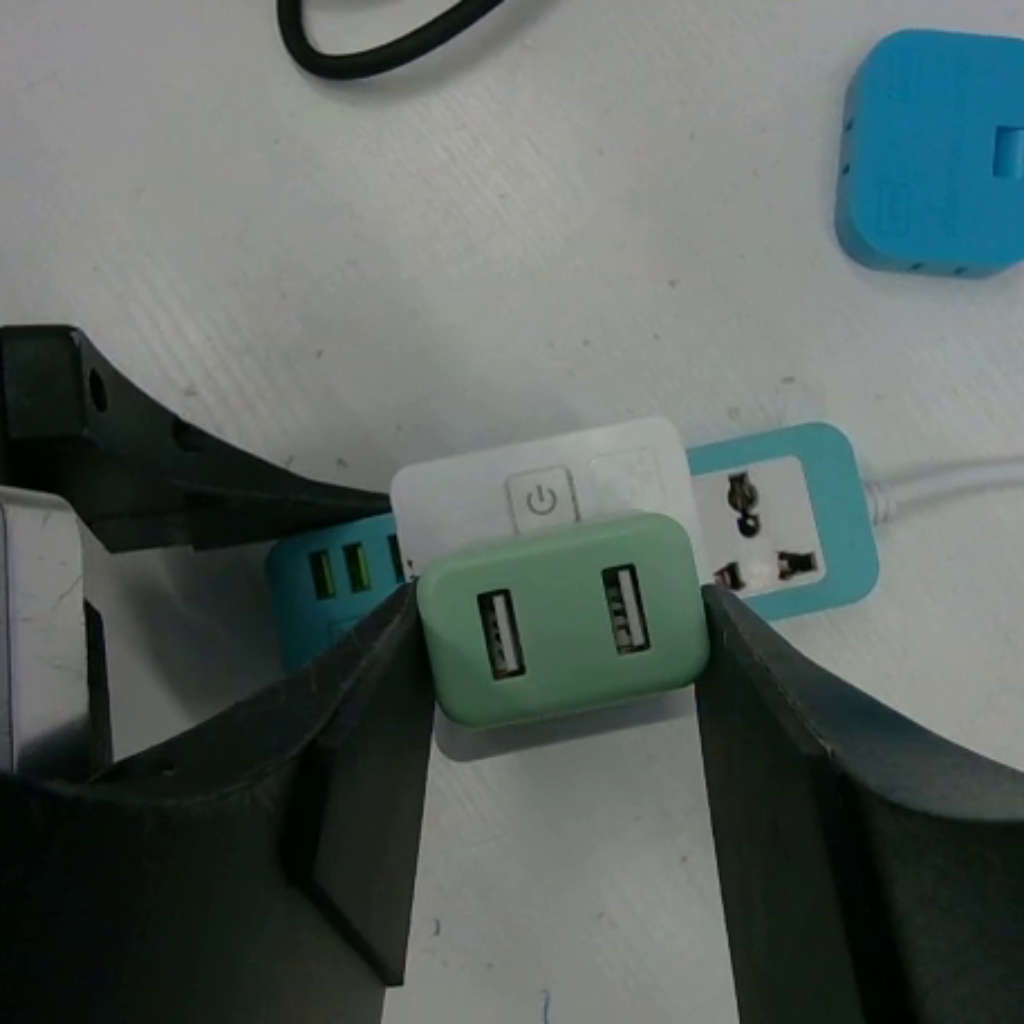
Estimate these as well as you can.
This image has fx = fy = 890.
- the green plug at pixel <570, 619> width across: 2.6 centimetres
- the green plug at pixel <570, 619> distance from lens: 12.6 centimetres
